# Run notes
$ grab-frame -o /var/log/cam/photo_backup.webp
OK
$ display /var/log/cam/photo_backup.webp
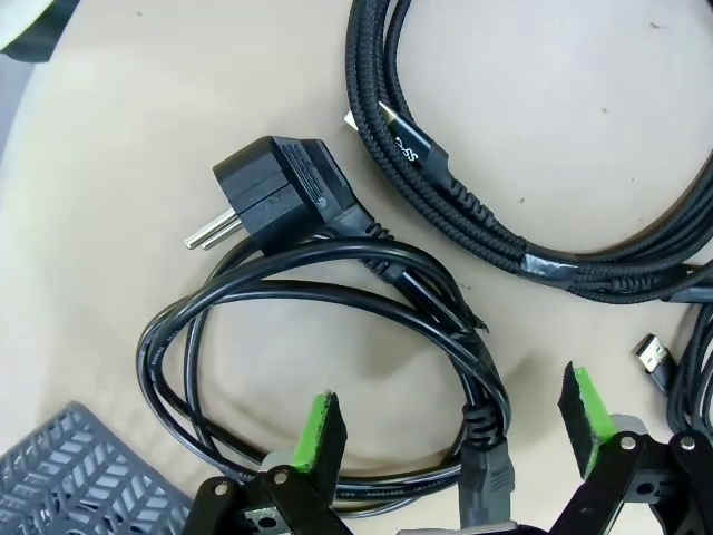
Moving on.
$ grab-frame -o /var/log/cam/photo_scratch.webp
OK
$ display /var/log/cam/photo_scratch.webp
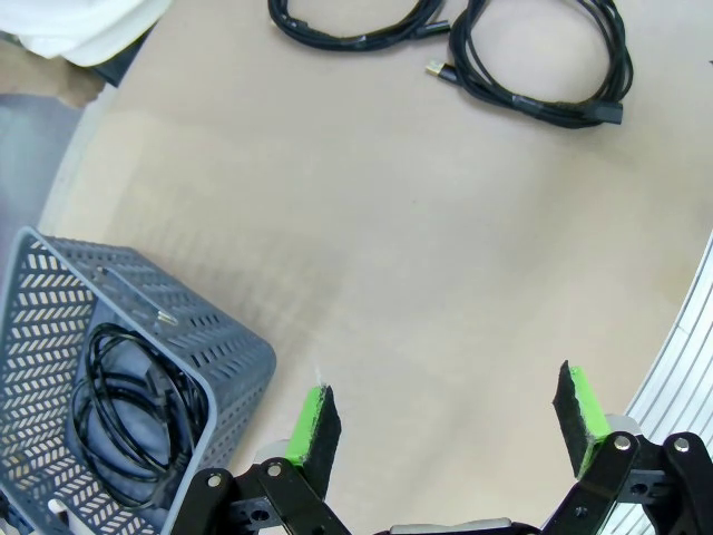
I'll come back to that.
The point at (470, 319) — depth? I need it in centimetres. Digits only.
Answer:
30.9
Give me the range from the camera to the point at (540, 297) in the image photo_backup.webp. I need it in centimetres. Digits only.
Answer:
14.2
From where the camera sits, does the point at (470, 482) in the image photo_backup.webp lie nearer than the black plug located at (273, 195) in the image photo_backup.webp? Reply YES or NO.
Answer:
NO
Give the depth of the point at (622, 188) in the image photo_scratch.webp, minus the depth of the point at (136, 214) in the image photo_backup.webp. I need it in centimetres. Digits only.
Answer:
12.4
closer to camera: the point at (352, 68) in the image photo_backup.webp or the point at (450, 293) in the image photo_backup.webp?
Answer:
point at (352, 68) in the image photo_backup.webp
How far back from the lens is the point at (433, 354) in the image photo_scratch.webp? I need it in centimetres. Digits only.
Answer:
31.5
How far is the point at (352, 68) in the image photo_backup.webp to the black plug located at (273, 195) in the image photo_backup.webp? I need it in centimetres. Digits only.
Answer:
4.6
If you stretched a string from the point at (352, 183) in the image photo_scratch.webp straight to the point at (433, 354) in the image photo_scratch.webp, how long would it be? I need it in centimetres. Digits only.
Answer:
15.2
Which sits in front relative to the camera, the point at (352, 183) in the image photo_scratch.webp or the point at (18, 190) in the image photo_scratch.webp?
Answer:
point at (352, 183) in the image photo_scratch.webp
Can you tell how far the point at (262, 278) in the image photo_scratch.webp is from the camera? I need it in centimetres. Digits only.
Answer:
33.5
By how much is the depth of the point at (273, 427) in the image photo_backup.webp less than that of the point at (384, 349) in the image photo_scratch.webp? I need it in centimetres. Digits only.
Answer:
13.3
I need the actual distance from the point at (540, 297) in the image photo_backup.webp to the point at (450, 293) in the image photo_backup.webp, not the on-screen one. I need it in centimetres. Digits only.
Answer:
3.8
